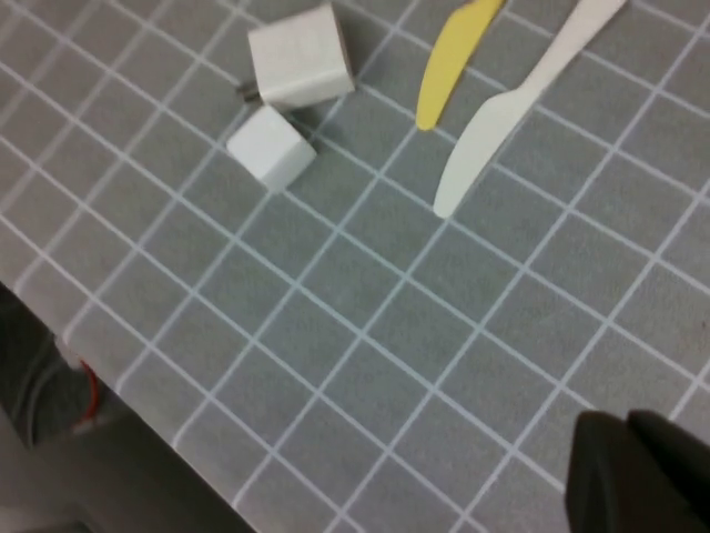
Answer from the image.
- From where the camera stands, is point (28, 99) or point (464, 62) closer?
= point (464, 62)
- From where the camera stands, is point (527, 230) or point (63, 190) closer?
= point (527, 230)
- Give me the direct distance from point (527, 230) to point (442, 401). Give it in inches. A rough figure will do. Digits only.
= 4
- What's the camera's distance to point (261, 173) (inches)? A rough figure will do. Digits only.
= 15
